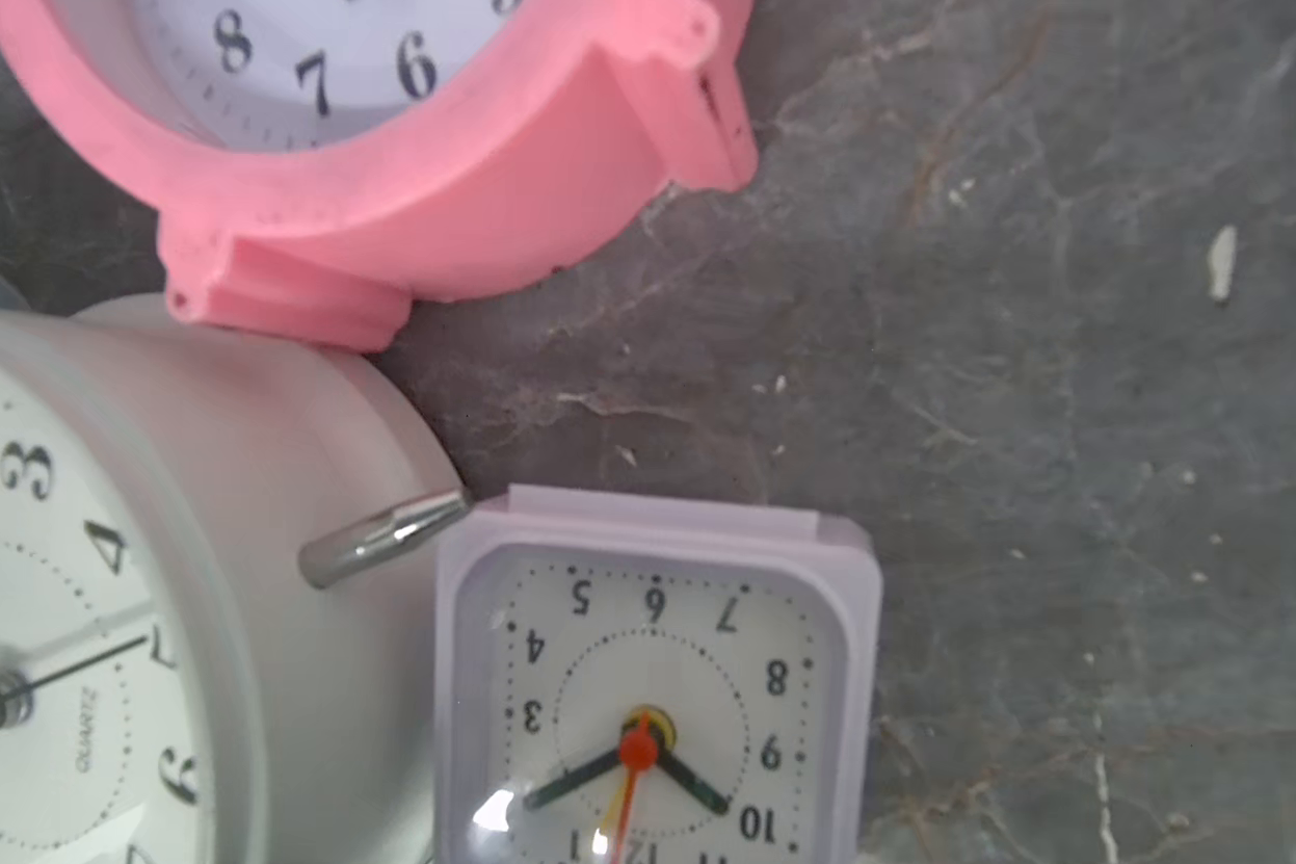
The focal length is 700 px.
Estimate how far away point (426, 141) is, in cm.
8.0
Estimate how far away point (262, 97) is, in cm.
9.9
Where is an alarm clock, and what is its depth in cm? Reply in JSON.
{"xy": [449, 23], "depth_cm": 9.3}
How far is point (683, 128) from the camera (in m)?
0.090
